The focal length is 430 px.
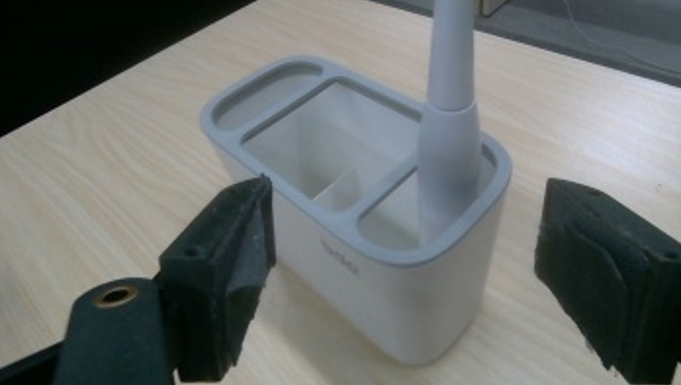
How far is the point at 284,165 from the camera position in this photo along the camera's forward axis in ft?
0.815

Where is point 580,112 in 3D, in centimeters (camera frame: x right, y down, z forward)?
(19.9, -6.6, 33.7)

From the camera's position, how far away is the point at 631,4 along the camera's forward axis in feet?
5.252

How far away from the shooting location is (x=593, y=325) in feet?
0.250

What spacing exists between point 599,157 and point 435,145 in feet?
0.737

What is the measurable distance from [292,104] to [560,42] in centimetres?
164.1

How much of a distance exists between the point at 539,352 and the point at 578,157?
15.6 cm

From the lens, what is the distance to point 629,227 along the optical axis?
2.78 inches

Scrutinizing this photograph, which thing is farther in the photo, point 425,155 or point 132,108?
point 132,108

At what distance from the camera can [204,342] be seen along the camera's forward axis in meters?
0.070

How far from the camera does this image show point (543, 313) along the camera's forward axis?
0.778ft

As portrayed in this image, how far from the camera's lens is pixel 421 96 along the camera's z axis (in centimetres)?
38.3

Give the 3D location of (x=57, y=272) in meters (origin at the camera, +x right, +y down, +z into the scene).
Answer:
(-0.201, 0.057, 0.317)

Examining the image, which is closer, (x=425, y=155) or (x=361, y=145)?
(x=425, y=155)

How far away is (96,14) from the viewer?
850 millimetres

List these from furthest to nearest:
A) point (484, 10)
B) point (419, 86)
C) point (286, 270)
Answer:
point (484, 10), point (419, 86), point (286, 270)

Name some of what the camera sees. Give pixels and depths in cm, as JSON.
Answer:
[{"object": "handle", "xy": [451, 88], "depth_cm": 13.0}, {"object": "holder", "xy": [364, 255], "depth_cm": 14.9}]

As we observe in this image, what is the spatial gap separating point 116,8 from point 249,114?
0.828 m
